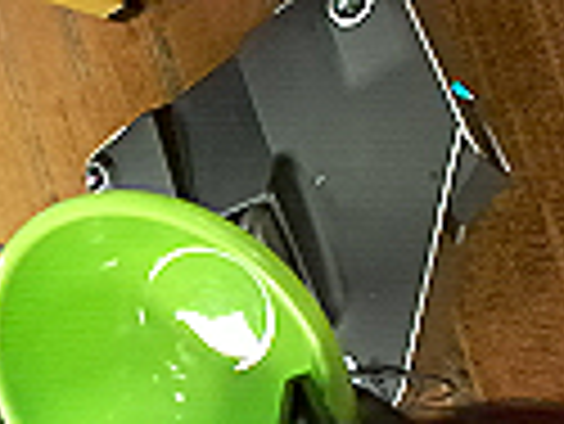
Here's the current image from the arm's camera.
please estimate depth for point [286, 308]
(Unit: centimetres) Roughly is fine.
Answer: 14
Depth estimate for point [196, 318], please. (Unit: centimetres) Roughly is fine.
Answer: 17
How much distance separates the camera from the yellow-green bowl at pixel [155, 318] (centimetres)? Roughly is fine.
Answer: 17
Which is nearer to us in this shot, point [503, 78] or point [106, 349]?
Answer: point [106, 349]
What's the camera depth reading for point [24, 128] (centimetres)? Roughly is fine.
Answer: 132
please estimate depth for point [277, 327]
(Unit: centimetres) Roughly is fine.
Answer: 15
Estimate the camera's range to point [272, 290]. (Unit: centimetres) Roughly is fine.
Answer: 14
